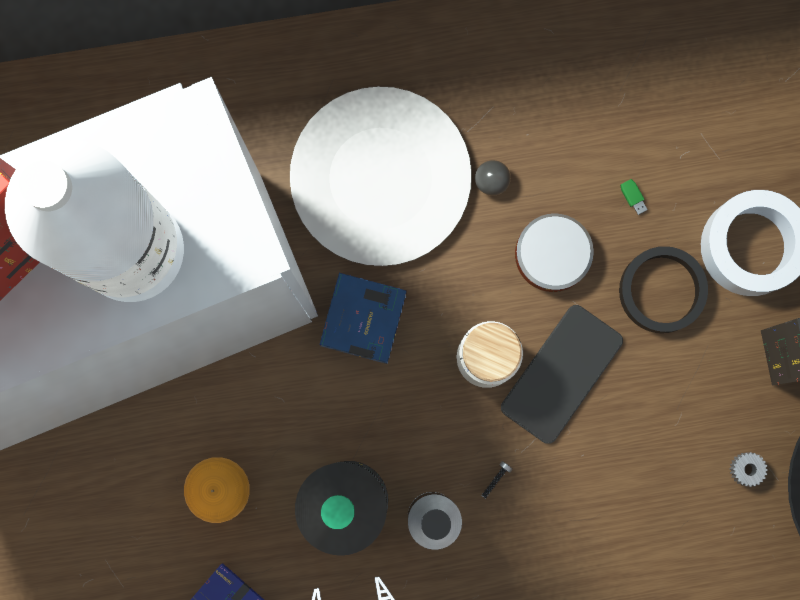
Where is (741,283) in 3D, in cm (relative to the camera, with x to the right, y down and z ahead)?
(37.4, -1.8, 164.2)

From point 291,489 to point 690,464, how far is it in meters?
0.445

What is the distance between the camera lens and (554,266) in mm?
1656

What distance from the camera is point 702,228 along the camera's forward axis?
1.696 meters

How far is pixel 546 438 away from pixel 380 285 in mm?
250

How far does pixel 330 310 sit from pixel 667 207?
39.9 cm

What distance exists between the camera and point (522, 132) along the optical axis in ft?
5.600

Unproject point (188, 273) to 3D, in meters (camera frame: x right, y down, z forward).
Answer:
(-0.175, -0.022, 1.245)

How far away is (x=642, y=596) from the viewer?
5.432ft

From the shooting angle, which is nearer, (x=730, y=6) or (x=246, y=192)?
(x=246, y=192)

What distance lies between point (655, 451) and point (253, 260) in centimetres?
62.2

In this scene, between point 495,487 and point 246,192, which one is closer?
point 246,192

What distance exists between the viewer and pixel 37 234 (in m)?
0.984

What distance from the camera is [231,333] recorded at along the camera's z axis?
1484 mm

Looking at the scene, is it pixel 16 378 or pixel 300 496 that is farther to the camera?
pixel 300 496

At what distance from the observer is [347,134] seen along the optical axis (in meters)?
1.700

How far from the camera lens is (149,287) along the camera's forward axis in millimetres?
1195

